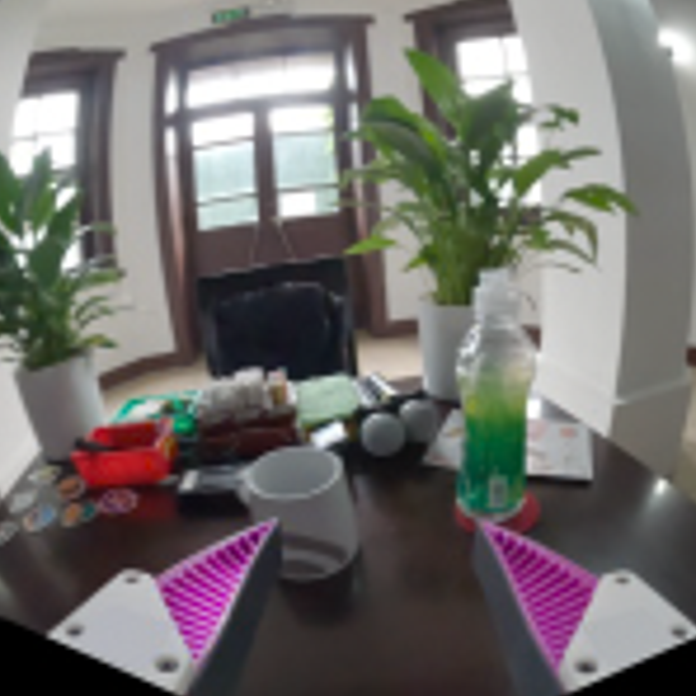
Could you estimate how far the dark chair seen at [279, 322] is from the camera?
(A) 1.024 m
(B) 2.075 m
(A) 1.024 m
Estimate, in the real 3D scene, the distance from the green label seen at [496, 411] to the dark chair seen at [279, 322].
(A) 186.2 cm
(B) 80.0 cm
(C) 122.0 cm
(B) 80.0 cm
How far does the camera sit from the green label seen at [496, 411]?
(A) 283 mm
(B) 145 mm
(A) 283 mm
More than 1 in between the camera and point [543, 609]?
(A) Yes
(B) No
(A) Yes
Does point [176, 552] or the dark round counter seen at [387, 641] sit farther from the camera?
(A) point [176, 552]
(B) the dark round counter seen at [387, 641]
(A) point [176, 552]
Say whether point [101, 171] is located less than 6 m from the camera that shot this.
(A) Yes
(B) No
(A) Yes
